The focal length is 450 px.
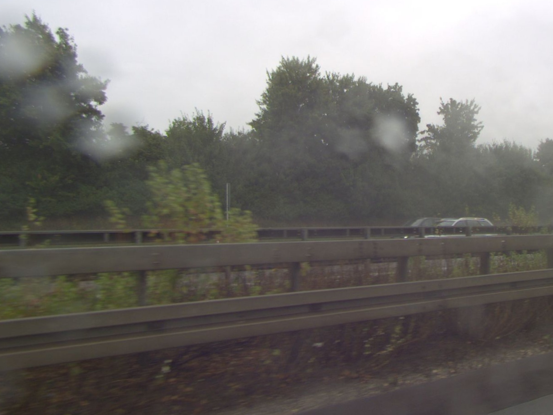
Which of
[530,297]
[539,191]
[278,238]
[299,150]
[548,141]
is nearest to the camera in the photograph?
[278,238]

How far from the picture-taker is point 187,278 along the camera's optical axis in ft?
13.7

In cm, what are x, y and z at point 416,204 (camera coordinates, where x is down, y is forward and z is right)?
(-21, 3589, 1159)

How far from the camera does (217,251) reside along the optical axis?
3849mm

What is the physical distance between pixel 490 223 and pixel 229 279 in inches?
317

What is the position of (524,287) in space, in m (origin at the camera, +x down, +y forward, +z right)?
(0.91, 5.00, 2.93)

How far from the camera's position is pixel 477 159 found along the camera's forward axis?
3848 centimetres

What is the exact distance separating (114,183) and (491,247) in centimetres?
2553

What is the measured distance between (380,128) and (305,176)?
8.39m

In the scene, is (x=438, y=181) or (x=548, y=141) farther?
(x=548, y=141)

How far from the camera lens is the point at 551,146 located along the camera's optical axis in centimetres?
4807

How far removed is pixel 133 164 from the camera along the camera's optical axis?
28.1 meters

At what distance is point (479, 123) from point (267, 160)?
2333 cm

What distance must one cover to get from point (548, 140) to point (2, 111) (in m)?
51.2

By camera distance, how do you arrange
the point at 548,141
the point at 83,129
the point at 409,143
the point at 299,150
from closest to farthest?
1. the point at 83,129
2. the point at 299,150
3. the point at 409,143
4. the point at 548,141

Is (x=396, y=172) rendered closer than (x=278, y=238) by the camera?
No

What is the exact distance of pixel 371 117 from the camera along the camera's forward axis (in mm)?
33536

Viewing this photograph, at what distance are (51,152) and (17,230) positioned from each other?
21.5m

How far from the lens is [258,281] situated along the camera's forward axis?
4219 millimetres

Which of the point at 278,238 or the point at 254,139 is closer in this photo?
the point at 278,238

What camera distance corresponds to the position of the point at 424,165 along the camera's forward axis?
37832mm

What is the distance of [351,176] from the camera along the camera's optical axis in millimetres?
32030

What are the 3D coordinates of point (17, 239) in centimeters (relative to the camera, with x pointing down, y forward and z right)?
(39, 621, -327)
